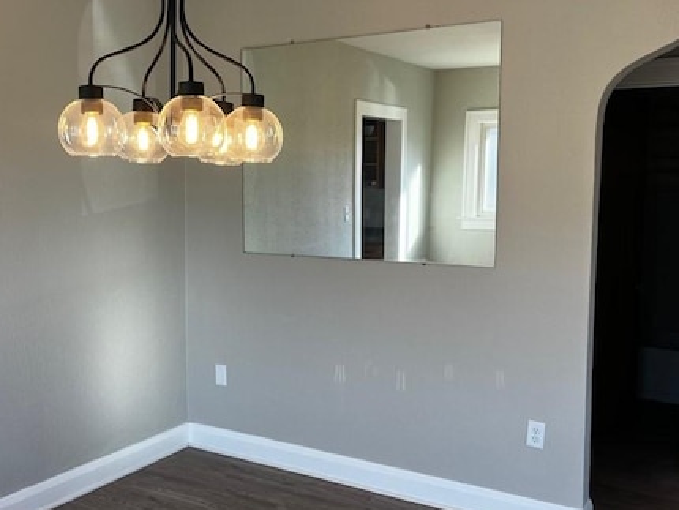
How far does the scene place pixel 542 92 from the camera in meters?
3.00

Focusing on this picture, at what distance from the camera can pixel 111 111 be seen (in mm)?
1859

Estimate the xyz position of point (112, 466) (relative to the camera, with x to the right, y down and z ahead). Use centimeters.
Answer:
(-110, 103, 352)

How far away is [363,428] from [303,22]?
1942 millimetres

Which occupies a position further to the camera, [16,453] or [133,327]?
[133,327]

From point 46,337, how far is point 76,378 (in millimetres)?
275

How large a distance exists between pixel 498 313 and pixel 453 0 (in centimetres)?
133

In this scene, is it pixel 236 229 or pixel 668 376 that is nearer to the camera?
pixel 236 229

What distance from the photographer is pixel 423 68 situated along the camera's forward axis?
324cm

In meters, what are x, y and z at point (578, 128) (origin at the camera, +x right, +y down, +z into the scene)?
(0.93, -0.49, 2.94)

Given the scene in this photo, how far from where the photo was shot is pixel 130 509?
3.22 metres

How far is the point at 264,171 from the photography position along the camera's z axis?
3.69 metres

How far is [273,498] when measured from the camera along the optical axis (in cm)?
338

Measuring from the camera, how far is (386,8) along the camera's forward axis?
328 cm

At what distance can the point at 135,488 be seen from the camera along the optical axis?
344 centimetres

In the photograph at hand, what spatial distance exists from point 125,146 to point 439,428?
2.04m

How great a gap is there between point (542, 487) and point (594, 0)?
1.95 metres

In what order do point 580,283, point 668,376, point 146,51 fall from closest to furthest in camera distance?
point 580,283 → point 146,51 → point 668,376

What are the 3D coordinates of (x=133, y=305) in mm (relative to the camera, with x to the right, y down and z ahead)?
(-1021, 250, 3599)

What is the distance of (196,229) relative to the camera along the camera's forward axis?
388 cm

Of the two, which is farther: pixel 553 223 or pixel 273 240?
pixel 273 240

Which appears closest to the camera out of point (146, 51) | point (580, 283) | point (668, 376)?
point (580, 283)

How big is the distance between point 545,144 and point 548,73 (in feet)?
0.92
